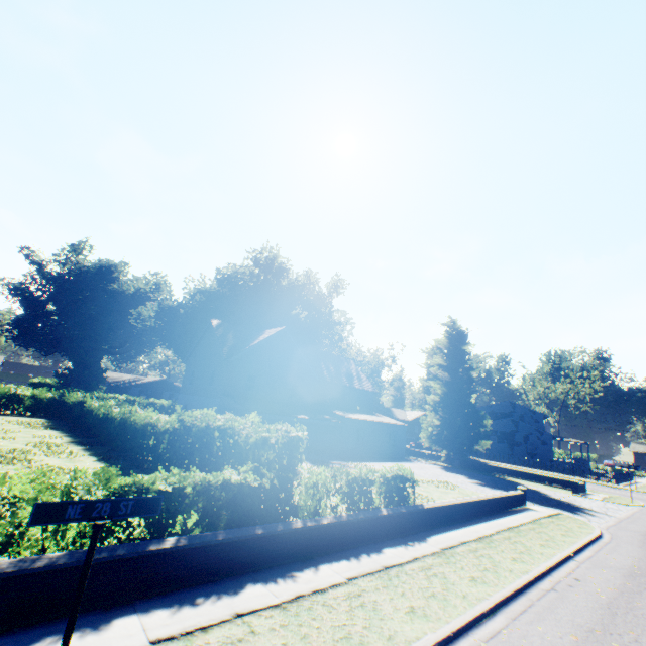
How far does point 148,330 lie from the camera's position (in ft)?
159

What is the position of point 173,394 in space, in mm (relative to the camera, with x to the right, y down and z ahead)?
(-27046, 12840, 58281)

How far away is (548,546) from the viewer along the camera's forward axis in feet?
36.4

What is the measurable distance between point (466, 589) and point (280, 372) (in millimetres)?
25719

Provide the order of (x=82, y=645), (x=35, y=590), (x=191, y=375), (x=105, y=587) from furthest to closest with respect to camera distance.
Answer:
1. (x=191, y=375)
2. (x=105, y=587)
3. (x=35, y=590)
4. (x=82, y=645)

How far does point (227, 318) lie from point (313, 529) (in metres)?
36.5

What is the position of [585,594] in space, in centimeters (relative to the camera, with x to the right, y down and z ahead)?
(661, 681, 812)

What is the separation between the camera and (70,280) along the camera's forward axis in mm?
56781

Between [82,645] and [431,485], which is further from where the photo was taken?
[431,485]

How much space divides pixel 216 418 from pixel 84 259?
63.7 m

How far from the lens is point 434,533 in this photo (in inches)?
428

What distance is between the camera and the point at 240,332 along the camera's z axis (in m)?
33.9

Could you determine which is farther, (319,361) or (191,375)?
(319,361)

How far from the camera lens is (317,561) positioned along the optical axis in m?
7.66

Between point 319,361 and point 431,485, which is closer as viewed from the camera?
point 431,485

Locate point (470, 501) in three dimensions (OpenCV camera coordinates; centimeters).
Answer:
(624, 752, 1363)

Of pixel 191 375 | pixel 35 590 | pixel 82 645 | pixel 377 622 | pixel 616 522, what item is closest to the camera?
pixel 82 645

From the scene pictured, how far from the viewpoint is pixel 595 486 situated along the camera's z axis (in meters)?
32.7

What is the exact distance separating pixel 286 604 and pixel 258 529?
5.43 feet

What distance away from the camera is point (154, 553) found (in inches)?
228

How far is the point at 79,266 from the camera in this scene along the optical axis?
2360 inches

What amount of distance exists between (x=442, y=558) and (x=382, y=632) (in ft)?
14.1

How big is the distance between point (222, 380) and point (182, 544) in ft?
75.5
